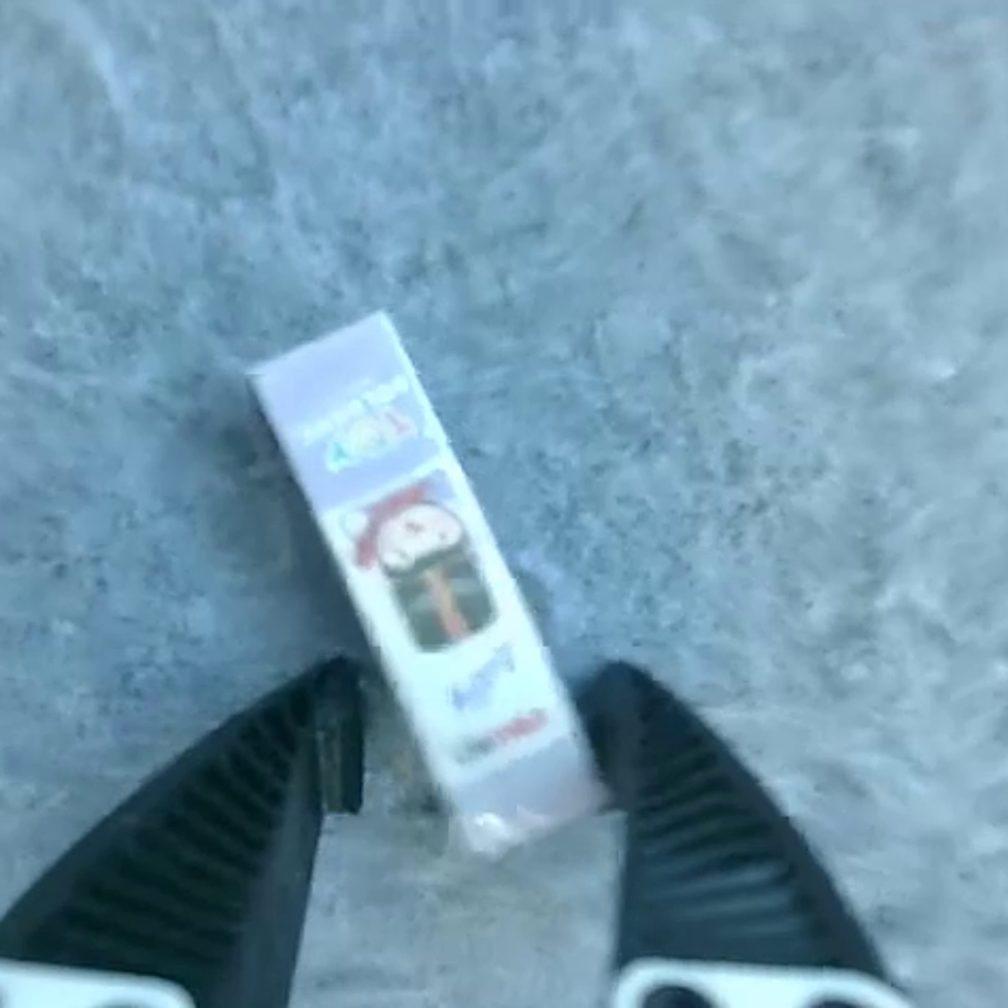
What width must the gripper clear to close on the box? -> 1.6 cm
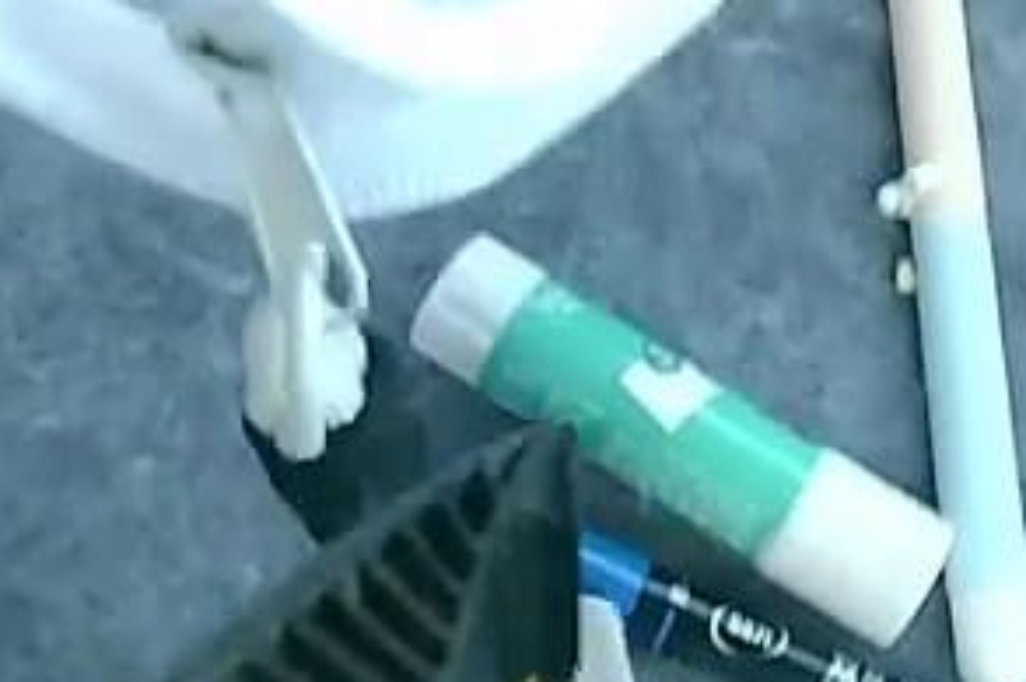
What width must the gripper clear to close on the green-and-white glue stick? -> 1.7 cm
